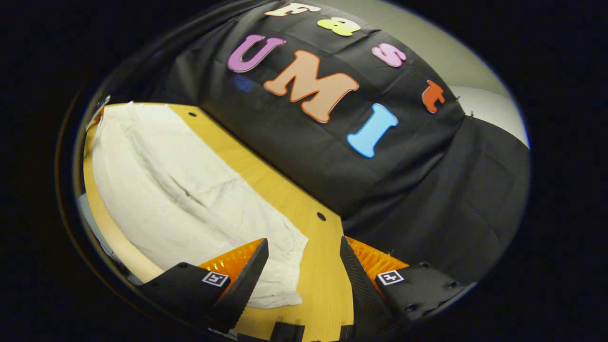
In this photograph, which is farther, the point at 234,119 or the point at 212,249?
the point at 234,119

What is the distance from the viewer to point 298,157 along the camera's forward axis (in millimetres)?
731

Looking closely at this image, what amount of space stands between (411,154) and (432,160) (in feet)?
0.733

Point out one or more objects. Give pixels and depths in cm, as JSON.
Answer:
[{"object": "counter", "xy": [327, 266], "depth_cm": 38.8}, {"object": "trousers", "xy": [180, 199], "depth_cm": 22.6}]

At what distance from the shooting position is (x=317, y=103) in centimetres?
61.6

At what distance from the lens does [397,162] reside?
68.9 centimetres

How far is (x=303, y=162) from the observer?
28.81 inches

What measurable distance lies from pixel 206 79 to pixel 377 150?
1067 millimetres

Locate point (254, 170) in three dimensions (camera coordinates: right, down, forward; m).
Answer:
(-0.213, -0.019, 0.621)

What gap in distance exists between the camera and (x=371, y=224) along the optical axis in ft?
2.758

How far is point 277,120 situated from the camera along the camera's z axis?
0.697 metres

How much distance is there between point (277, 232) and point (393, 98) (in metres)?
0.812

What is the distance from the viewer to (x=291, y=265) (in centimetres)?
31.0

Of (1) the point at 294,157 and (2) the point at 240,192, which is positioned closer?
(2) the point at 240,192

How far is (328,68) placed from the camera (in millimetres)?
522

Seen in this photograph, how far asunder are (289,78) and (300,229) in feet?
2.408

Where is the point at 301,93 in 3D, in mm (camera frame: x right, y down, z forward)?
(-14, -425, 609)

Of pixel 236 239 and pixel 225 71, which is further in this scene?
pixel 225 71
